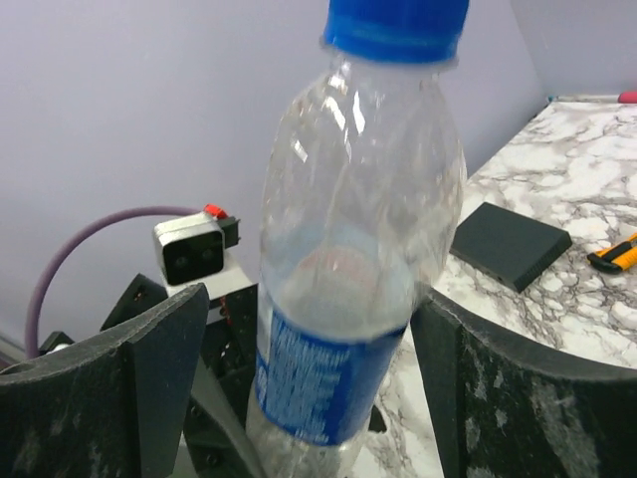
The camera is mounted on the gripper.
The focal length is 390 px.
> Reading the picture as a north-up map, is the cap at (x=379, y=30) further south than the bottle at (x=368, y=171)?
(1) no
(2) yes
1
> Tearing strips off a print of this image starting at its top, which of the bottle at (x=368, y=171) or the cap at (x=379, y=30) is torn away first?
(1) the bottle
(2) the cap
2
